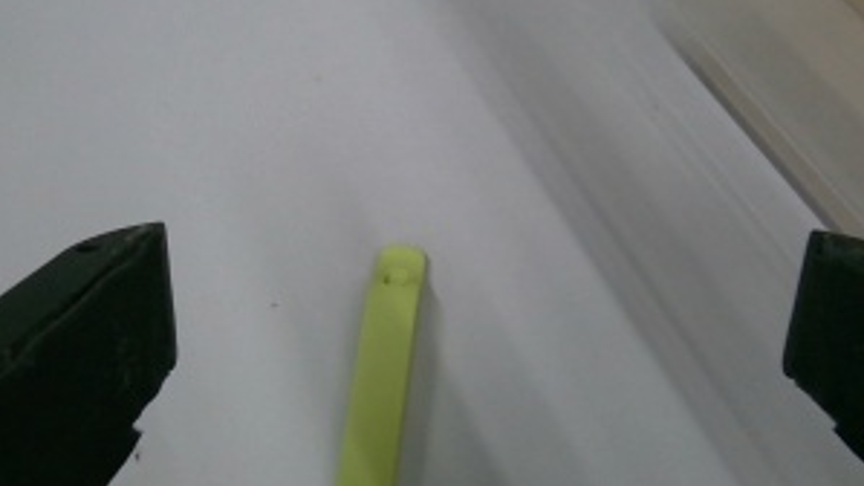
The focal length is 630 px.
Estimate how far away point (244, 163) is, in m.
0.190
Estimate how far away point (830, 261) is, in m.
0.074
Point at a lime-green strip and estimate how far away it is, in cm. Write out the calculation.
Location: (382, 380)
Endpoints: (352, 380), (412, 389)
Size in the image = √((412 - 352)² + (389 - 380)²) = 61 px
Real size ≈ 1.5 cm
Depth = focal length · real size / size in the image = 630 · 1.5 / 61 = 15.5 cm
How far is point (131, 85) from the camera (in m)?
0.205
